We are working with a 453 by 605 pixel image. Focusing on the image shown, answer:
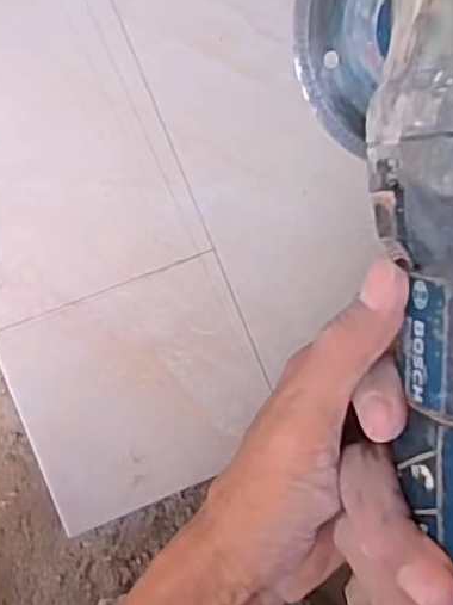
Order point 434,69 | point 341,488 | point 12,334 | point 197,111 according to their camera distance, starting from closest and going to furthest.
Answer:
point 434,69 → point 341,488 → point 12,334 → point 197,111

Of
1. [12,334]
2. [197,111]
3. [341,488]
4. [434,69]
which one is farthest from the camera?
[197,111]

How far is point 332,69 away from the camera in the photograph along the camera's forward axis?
0.922 feet

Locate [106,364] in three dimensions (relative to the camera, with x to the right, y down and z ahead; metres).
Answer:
(-0.085, 0.044, 0.499)

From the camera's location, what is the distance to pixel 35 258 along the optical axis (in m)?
0.502

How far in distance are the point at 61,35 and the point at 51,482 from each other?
0.319 metres

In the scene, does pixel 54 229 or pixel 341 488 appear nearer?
pixel 341 488

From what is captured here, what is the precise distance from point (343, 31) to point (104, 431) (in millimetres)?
307

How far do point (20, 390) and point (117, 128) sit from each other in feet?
0.656

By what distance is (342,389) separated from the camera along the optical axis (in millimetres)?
256

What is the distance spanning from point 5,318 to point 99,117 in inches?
6.29

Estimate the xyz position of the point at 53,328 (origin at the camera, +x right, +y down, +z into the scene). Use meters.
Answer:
(-0.121, 0.019, 0.494)

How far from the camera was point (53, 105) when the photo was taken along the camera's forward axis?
0.522 metres

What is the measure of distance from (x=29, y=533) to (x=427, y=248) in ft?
1.442

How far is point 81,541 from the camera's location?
22.11 inches

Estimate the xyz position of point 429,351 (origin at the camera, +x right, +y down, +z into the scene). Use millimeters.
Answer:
(63, 16, 237)

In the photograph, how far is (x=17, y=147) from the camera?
0.512m

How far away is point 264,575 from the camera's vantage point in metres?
0.279

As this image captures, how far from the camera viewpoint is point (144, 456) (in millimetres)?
490

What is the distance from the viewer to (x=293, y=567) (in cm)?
28.7

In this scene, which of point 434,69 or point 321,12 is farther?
point 321,12

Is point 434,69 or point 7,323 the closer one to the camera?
point 434,69

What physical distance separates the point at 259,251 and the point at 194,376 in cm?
10.2
